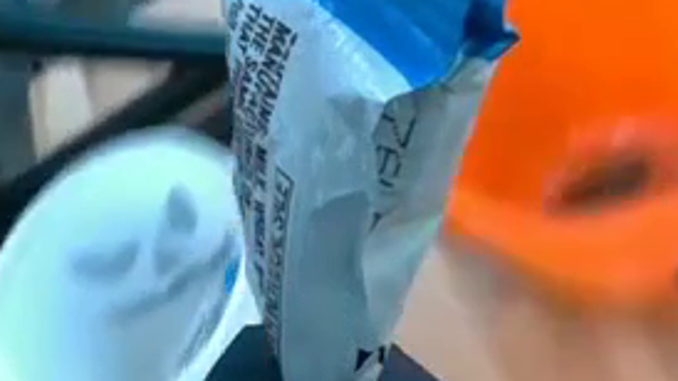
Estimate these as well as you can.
Query: What's the depth of the point at (139, 82) in this frame? I need it in meters. Tell me briefly.
Result: Roughly 0.59 metres from the viewpoint.
Query: What's the z-distance of the blue-and-white bar seen at (337, 122) from the camera? I need it in meters. Tell me briefly.
Result: 0.07 metres, roughly.
Query: Tell me how far into the scene the point at (642, 298) sits, measured from the camera. I need it in meters. Tell me briefly.
Result: I'd say 0.34 metres.
Query: From the camera, how far is the point at (624, 216)? I need it in meters. Tell me briefly.
Result: Roughly 0.24 metres.
